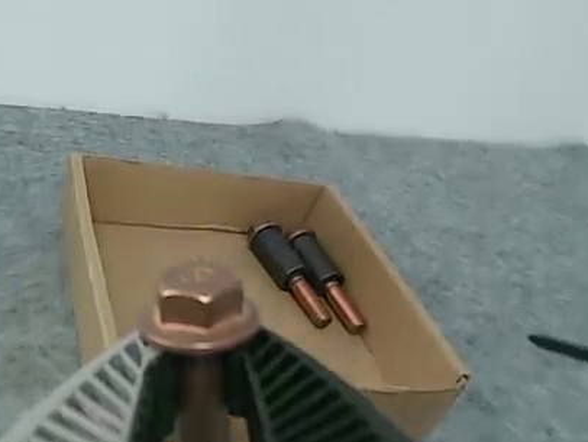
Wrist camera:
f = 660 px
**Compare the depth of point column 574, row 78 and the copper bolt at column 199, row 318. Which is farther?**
point column 574, row 78

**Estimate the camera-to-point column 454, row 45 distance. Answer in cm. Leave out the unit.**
67.7

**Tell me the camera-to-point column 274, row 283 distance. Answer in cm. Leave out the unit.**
40.9

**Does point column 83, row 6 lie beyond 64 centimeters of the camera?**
nope

